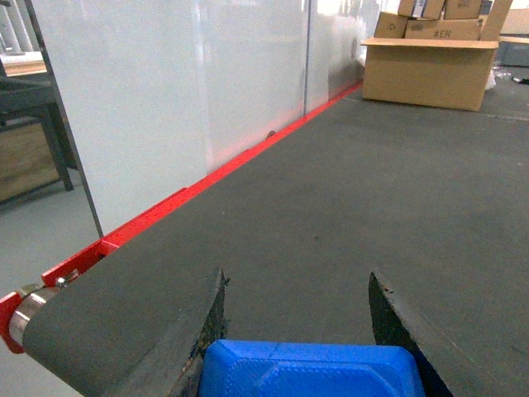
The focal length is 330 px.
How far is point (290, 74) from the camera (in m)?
1.102
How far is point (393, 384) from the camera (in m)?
0.061
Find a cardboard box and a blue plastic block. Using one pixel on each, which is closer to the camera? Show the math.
Cardboard box: pixel (467, 29), depth ≈ 124.1 cm
Blue plastic block: pixel (240, 367), depth ≈ 6.3 cm
Depths: 6.3 < 124.1
Closer to the camera: blue plastic block
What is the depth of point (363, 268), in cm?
49.4
